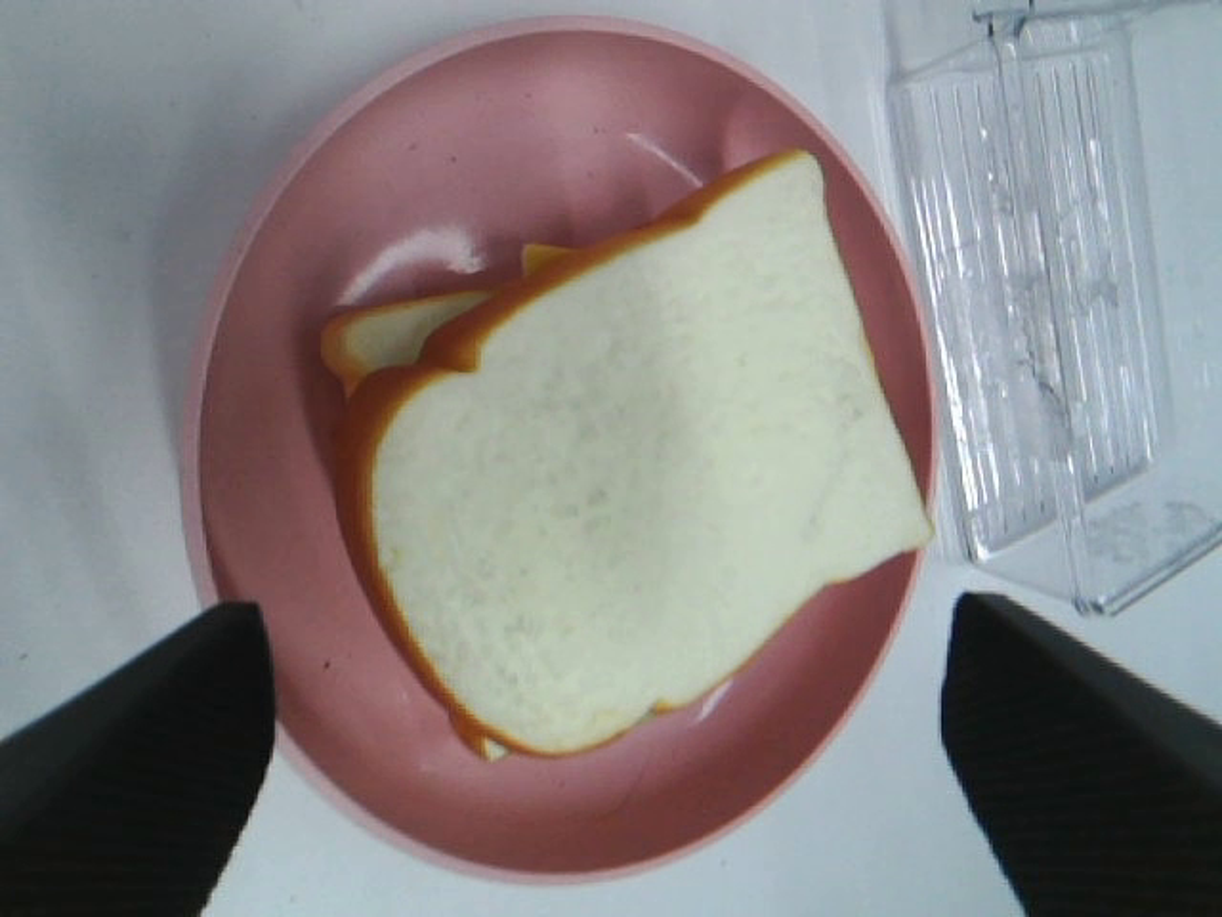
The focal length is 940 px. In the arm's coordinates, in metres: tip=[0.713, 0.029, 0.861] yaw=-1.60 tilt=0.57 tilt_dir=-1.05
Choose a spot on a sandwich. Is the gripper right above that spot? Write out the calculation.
Sandwich: pixel (631, 501)
Going straight down, the gripper lands at: (427, 554)
Gap right in the picture ≈ 0.045 m
Gap up in the picture ≈ 0.007 m
Picture right, in the arm's axes = (cos(yaw), sin(yaw)) = (cos(-1.60), sin(-1.60)) = (-0.029, -1.000)
Picture up, in the arm's axes = (-sin(yaw), cos(yaw)) = (1.000, -0.029)
Move = gap right × picture right + gap up × picture up = 0.045 × (-0.029, -1.000) + 0.007 × (1.000, -0.029) = (0.006, -0.045) m
Goal = tip + move = (0.713, 0.029) + (0.006, -0.045) = (0.719, -0.016) m
Length of the move = √(0.006² + (-0.045)²) = 0.045 m
Lined up (within 0.02 m)? 0.045 ≥ 0.02, so no
